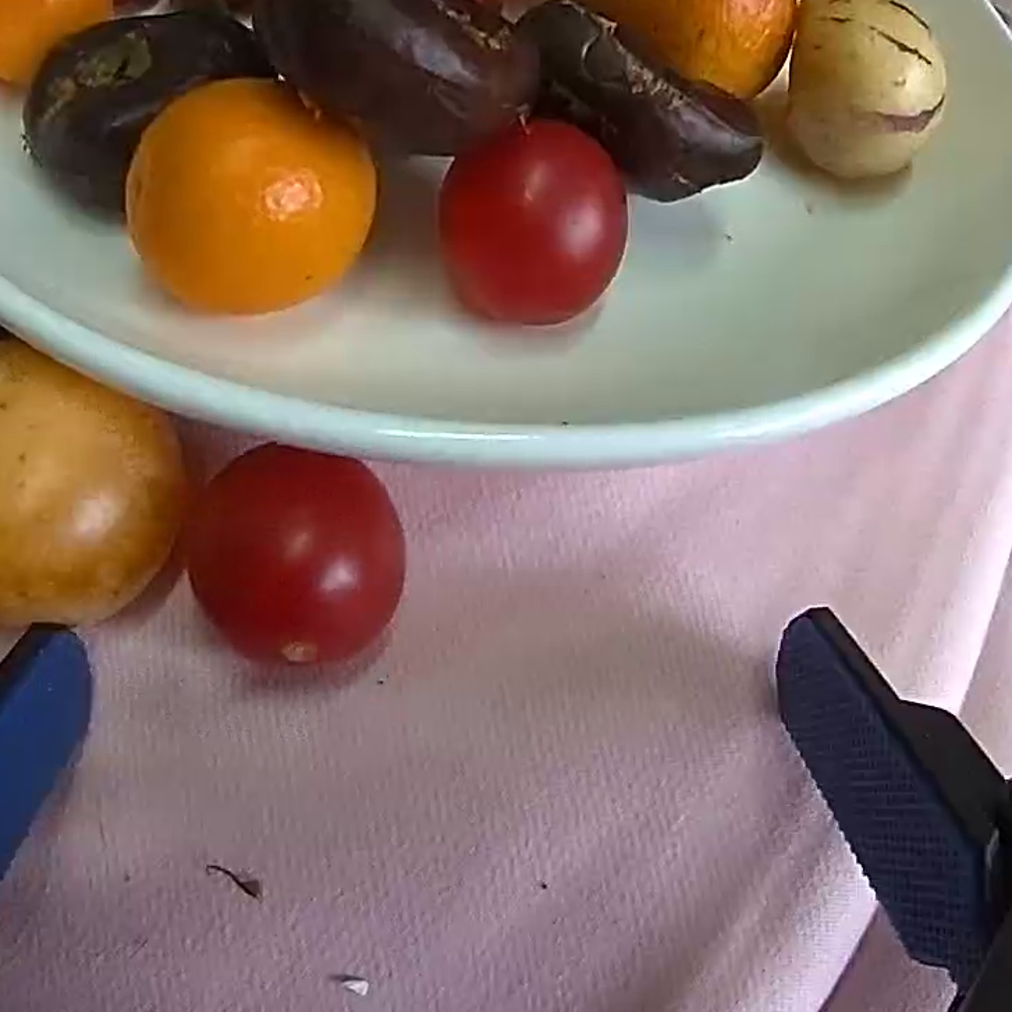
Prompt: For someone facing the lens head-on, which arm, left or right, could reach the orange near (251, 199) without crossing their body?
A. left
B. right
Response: B.

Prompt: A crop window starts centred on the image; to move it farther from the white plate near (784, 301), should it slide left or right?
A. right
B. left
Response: B.

